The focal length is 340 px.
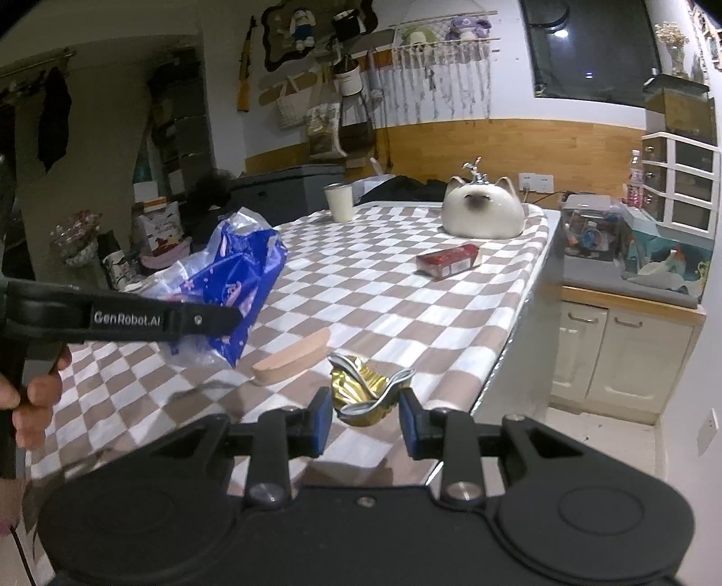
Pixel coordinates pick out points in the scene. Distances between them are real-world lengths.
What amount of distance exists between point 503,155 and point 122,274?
7.373 feet

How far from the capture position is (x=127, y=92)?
170.6 cm

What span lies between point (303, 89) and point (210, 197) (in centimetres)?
98.1

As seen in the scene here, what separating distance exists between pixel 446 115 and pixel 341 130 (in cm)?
62.8

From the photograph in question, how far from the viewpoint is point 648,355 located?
2.781 ft

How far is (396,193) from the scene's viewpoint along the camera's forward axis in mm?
1449

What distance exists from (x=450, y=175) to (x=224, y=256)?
1604 mm

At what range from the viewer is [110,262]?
5.315ft

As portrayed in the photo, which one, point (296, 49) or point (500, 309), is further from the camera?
point (296, 49)

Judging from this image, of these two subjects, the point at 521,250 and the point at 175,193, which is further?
the point at 175,193

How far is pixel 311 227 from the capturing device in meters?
0.894

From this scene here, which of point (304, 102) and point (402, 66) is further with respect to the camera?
point (304, 102)

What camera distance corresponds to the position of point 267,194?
1843 millimetres

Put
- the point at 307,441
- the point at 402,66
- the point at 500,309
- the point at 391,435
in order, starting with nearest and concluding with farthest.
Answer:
the point at 307,441 < the point at 391,435 < the point at 500,309 < the point at 402,66

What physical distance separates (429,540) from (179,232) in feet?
8.665

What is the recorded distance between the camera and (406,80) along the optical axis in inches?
57.47

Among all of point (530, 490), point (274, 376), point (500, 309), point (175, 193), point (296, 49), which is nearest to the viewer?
point (530, 490)

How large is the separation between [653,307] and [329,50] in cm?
206.9

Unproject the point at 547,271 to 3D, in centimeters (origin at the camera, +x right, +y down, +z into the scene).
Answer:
(31.2, -7.2, 52.2)

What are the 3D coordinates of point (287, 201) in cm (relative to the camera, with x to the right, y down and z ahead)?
(-44.6, -62.3, 177.1)

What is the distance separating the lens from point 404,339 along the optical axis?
1.066 feet

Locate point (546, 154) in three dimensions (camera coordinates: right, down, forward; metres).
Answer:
(0.820, -0.729, 1.264)

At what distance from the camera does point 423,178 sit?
1.666m
